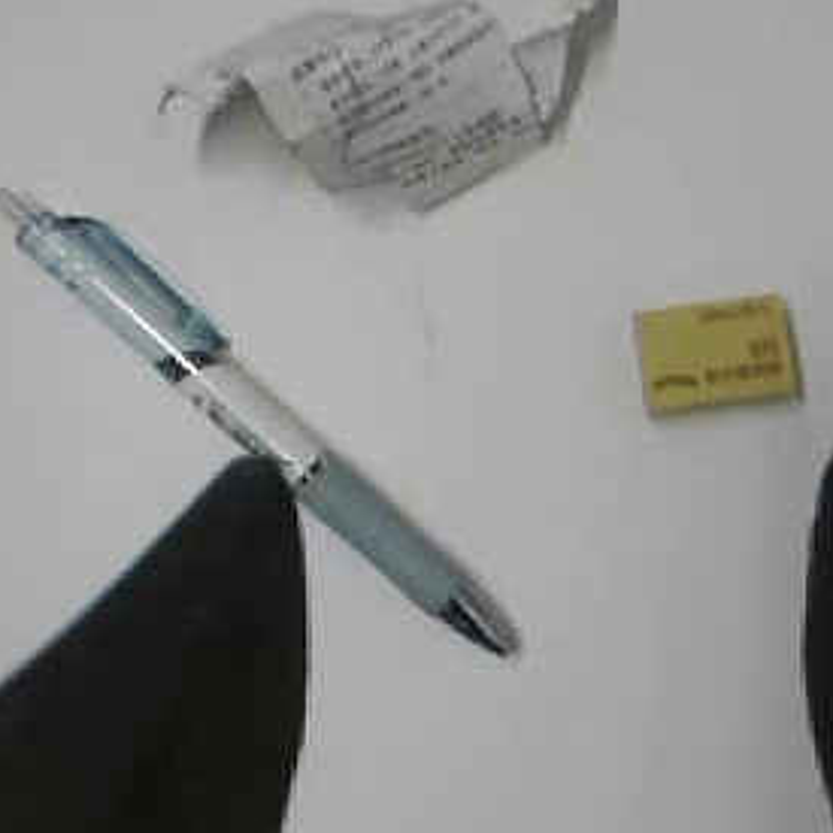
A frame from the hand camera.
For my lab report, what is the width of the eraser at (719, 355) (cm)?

~3.2 centimetres

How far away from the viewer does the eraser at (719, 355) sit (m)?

~0.308 metres

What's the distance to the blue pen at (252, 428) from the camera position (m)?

~0.310 metres

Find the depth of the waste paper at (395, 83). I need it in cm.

~29.6 centimetres

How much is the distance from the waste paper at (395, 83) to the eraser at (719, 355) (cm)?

~8.7 centimetres

